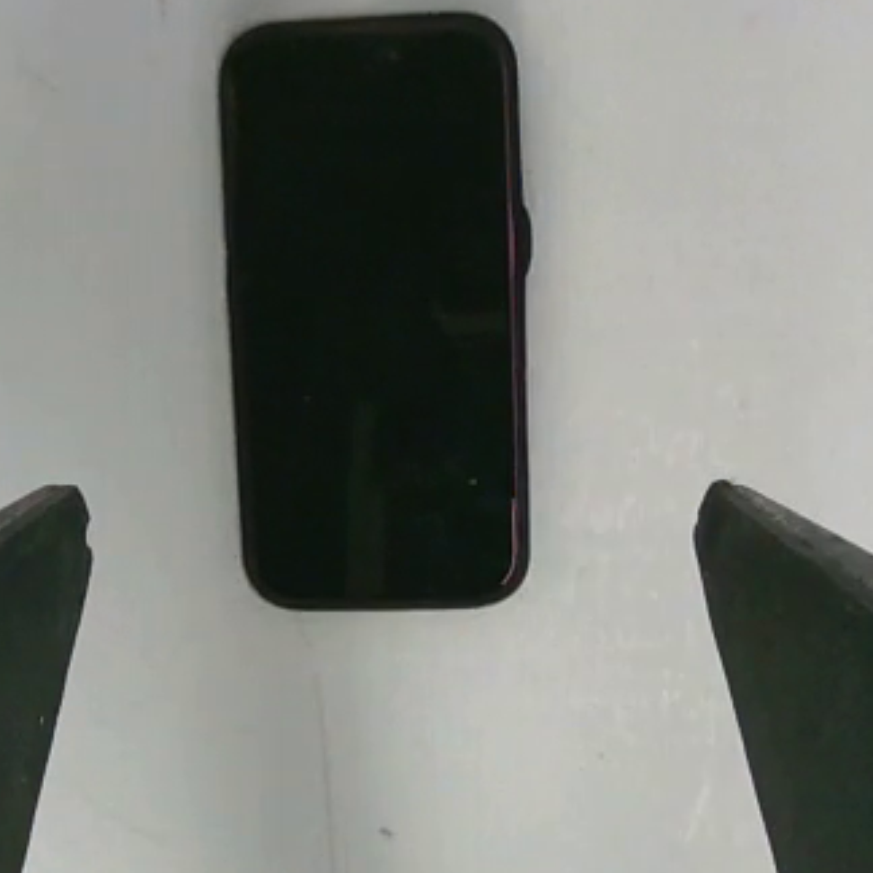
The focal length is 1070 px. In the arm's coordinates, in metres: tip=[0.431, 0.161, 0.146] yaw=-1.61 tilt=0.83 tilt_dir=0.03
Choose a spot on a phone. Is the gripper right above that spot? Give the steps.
Phone: pixel (378, 233)
Going straight down, the gripper lands at: (425, 416)
Gap right in the image ≈ -0.012 m
Gap up in the image ≈ 0.047 m
Image right, in the arm's axes = (cos(yaw), sin(yaw)) = (cos(-1.61), sin(-1.61)) = (-0.039, -0.999)
Image up, in the arm's axes = (-sin(yaw), cos(yaw)) = (0.999, -0.039)
Move = gap right × image right + gap up × image up = -0.012 × (-0.039, -0.999) + 0.047 × (0.999, -0.039) = (0.047, 0.010) m
Goal = tip + move = (0.431, 0.161) + (0.047, 0.010) = (0.478, 0.171) m
Length of the move = √(0.047² + 0.010²) = 0.048 m
Lined up (within 0.02 m)? 0.048 ≥ 0.02, so no
